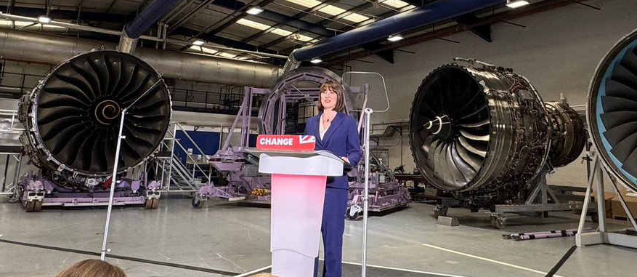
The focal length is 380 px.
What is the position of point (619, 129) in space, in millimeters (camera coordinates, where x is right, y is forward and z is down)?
(3590, 4187, -105)

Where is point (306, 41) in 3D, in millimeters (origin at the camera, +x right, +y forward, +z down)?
(-399, 13997, -3513)

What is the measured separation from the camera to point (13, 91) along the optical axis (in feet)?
44.0

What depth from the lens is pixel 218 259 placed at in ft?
12.6

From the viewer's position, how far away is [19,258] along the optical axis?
12.4 ft

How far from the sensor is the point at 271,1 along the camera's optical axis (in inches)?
405

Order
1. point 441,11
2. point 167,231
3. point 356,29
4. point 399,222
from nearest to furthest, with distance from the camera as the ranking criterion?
1. point 167,231
2. point 399,222
3. point 441,11
4. point 356,29

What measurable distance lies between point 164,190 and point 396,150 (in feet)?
24.3

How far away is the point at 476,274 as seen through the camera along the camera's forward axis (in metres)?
3.24

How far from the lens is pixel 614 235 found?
4402mm

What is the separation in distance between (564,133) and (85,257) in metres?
6.71

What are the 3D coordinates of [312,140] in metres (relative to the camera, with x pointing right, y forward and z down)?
(-0.02, 1.54, 0.01)

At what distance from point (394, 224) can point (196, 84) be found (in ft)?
43.4

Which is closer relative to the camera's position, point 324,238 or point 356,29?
point 324,238

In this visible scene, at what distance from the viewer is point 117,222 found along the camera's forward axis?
597cm

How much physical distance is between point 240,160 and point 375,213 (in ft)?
9.72

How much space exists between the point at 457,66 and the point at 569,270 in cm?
289

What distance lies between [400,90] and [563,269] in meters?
10.3

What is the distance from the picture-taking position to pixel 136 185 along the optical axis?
776 centimetres

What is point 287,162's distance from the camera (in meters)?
1.53

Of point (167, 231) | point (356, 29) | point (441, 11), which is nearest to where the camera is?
point (167, 231)

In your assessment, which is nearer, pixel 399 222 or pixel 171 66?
pixel 399 222

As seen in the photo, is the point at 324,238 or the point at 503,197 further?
the point at 503,197
